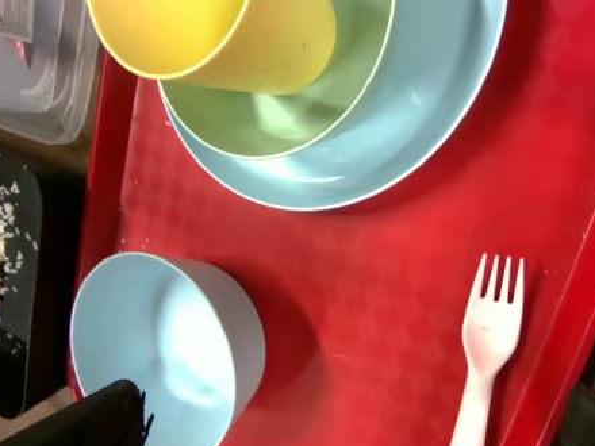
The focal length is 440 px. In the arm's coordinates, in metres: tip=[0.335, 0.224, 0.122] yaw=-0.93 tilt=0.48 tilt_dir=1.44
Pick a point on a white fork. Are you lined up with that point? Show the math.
White fork: at (492, 318)
Going straight down, the gripper lands at: (446, 289)
Gap right in the image ≈ 0.022 m
Gap up in the image ≈ -0.010 m
Image right, in the arm's axes = (cos(yaw), sin(yaw)) = (cos(-0.93), sin(-0.93)) = (0.598, -0.802)
Image up, in the arm's axes = (-sin(yaw), cos(yaw)) = (0.802, 0.598)
Move = gap right × image right + gap up × image up = 0.022 × (0.598, -0.802) + (-0.010) × (0.802, 0.598) = (0.005, -0.024) m
New position = tip + move = (0.335, 0.224) + (0.005, -0.024) = (0.340, 0.200) m
Distance to move = √(0.005² + (-0.024)²) = 0.025 m
Lined up (within 0.02 m)? 0.025 ≥ 0.02, so no
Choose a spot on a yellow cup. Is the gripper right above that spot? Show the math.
Yellow cup: at (230, 45)
Going straight down, the gripper lands at: (446, 289)
Gap right in the image ≈ -0.057 m
Gap up in the image ≈ 0.094 m
Image right, in the arm's axes = (cos(yaw), sin(yaw)) = (cos(-0.93), sin(-0.93)) = (0.598, -0.802)
Image up, in the arm's axes = (-sin(yaw), cos(yaw)) = (0.802, 0.598)
Move = gap right × image right + gap up × image up = -0.057 × (0.598, -0.802) + 0.094 × (0.802, 0.598) = (0.041, 0.102) m
New position = tip + move = (0.335, 0.224) + (0.041, 0.102) = (0.376, 0.326) m
Distance to move = √(0.041² + 0.102²) = 0.110 m
Lined up (within 0.02 m)? 0.110 ≥ 0.02, so no
